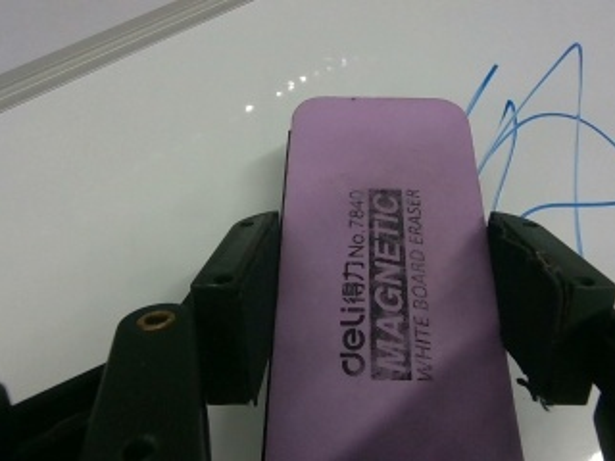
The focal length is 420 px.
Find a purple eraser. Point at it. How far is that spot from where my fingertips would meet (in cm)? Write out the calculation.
Where the fingertips would meet: pixel (379, 258), depth: about 11.4 cm
Purple eraser: pixel (391, 390), depth: about 7.7 cm
Forward = object depth - fingertip depth = 7.7 - 11.4 = -3.7 cm
Right of the fingertips: about -0.1 cm
Down from the fingertips: about 2.2 cm
Distance = sqrt(forward^2 + right^2 + down^2) = sqrt((-3.7)^2 + (-0.1)^2 + 2.2^2) = 4.3 cm
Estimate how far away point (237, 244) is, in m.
0.081
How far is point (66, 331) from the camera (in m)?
0.119
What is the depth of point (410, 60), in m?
0.168
